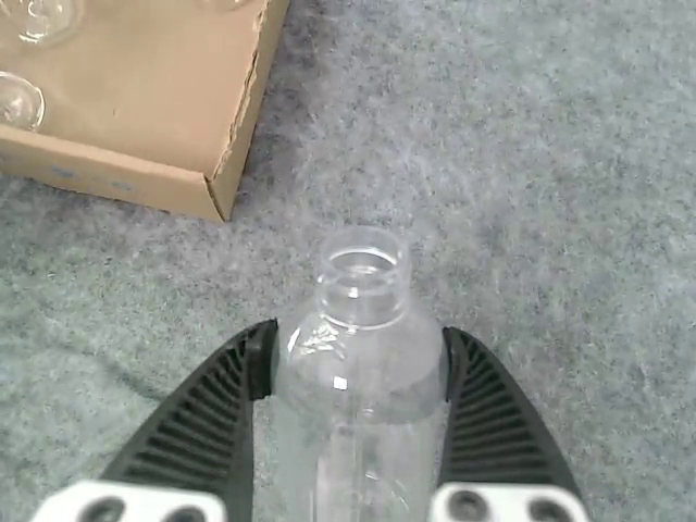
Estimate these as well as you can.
**Looking at this photo, is pixel <154, 113> farther from the camera than the uncapped bottle @ <358, 370>?**
Yep

**Between pixel <112, 505> and pixel <248, 247>, how much farther out is the latter?**
15.0 centimetres

**Pixel <573, 369> vs pixel <678, 176>: is the first one nearer the camera?**
Yep

**What's the camera depth reading for pixel <541, 309>?**
23.0 centimetres

**Estimate the camera's range to pixel <334, 45>.**
25.6 centimetres

